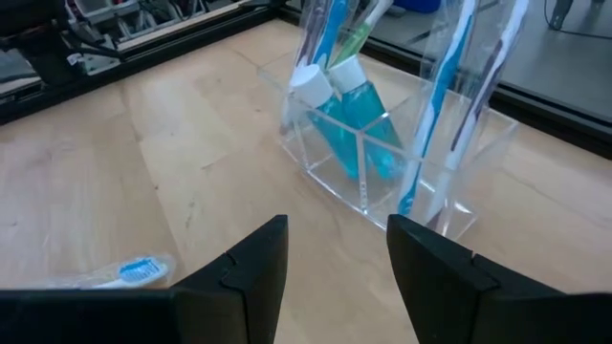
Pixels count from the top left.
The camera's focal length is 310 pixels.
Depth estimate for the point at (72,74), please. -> 46.6 cm
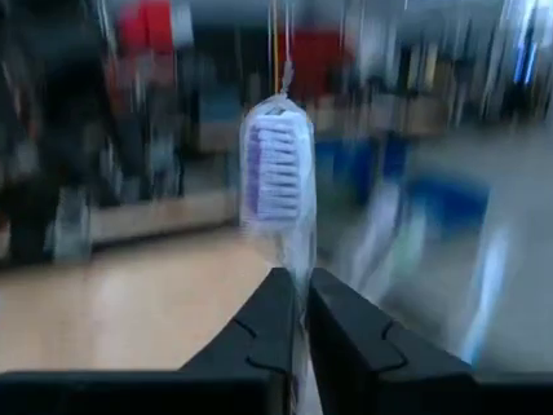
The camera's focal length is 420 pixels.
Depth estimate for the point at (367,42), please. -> 428.4 cm
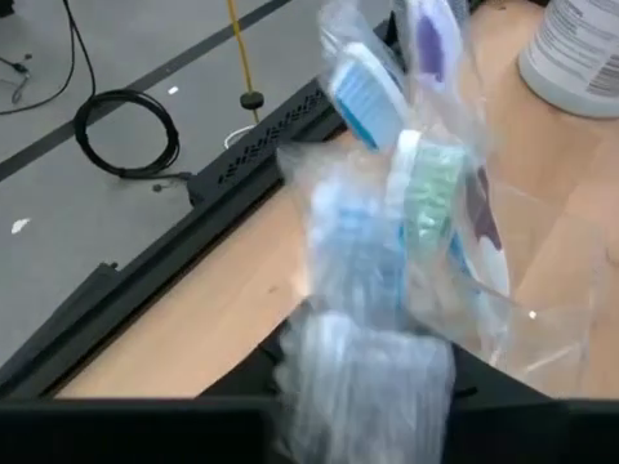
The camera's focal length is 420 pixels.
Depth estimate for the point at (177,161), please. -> 138.1 cm
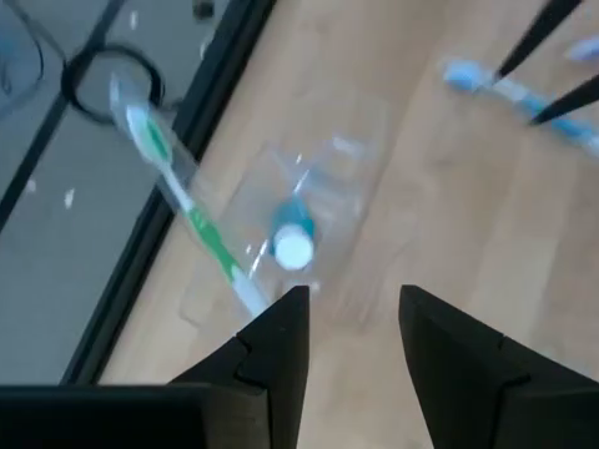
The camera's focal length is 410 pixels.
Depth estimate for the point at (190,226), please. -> 35.7 cm
